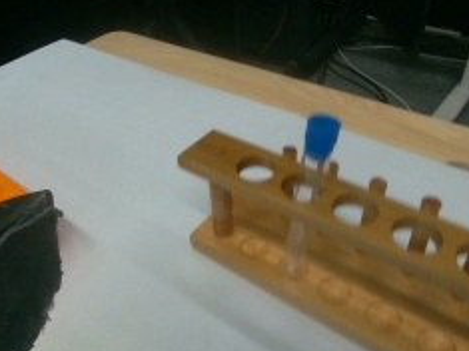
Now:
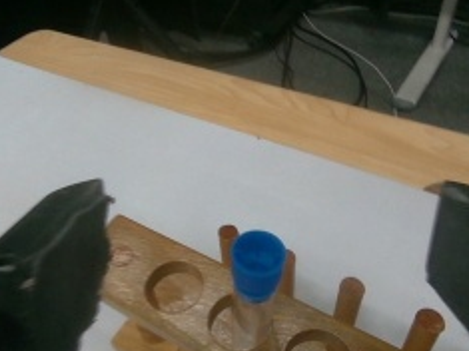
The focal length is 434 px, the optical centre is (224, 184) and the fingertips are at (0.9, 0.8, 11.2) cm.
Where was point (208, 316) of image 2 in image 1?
[280, 184]
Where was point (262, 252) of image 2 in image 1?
[327, 127]
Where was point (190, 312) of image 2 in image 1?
[267, 182]
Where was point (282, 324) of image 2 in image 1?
[330, 190]
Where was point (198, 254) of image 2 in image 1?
[271, 154]
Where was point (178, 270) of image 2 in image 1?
[256, 163]
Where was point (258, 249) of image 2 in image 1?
[323, 123]
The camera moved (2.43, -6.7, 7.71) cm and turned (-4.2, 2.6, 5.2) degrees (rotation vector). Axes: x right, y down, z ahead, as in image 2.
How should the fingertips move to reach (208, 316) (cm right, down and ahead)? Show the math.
Same point in image 1: (280, 184)
Lens distortion: small
With the camera's turn undone = (280, 184) rotated by (4.2, -2.6, -5.2) degrees = (259, 148)
Shift in y = 148 - 316 = -168 px
Pixels from centre = 148 - 184 = -36 px
Depth = (focal length × move down - pixels from centre × move ahead) / shift = (434 × (-6.7) - (-36) × 7.71) / (-168) = (-2907.8 - (-277.56)) / (-168) = -2630.24 / (-168) = 15.7 cm
Right of the camera = (x - centre x) × depth / focal length = (208 - 224) × 15.7 / 434 = -0.6 cm
Down from the camera = (y - centre y) × depth / focal length = (316 - 184) × 15.7 / 434 = 4.8 cm
From the fingertips = (right, down, depth) - fingertips = (-0.6, 4.8, 15.7) - (0.9, 0.8, 11.2) = (-1.5, 4.0, 4.5) cm
Would closing now pinch that exact spot? no
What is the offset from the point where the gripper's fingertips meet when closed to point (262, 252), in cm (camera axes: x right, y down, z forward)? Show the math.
Same point in image 1: (327, 127)
Lens distortion: small
With the camera's turn undone = (327, 127) rotated by (4.2, -2.6, -5.2) degrees = (301, 87)
Shift in y = 87 - 252 = -165 px
Pixels from centre = 87 - 184 = -97 px
Depth = (focal length × move down - pixels from centre × move ahead) / shift = (434 × (-6.7) - (-97) × 7.71) / (-165) = (-2907.8 - (-747.87)) / (-165) = -2159.93 / (-165) = 13.1 cm
Right of the camera = (x - centre x) × depth / focal length = (262 - 224) × 13.1 / 434 = 1.1 cm
Down from the camera = (y - centre y) × depth / focal length = (252 - 184) × 13.1 / 434 = 2.1 cm
From the fingertips = (right, down, depth) - fingertips = (1.1, 2.1, 13.1) - (0.9, 0.8, 11.2) = (0.2, 1.3, 1.9) cm
Would closing now pinch that exact spot? maybe
